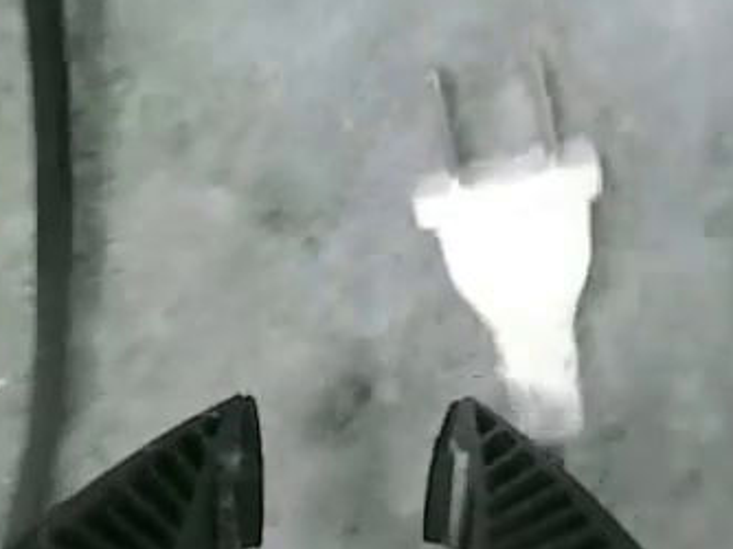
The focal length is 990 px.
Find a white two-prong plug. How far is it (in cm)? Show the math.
Pixel: (510, 218)
Edge pixels: (442, 248), (589, 259)
Apparent span = √((589 - 442)² + (259 - 248)²) = 147 px
Real span ≈ 2.2 cm
Depth = focal length · real span / apparent span = 990 · 2.2 / 147 = 14.8 cm
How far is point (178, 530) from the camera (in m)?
0.106
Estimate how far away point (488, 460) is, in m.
0.119
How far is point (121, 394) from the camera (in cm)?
16.0
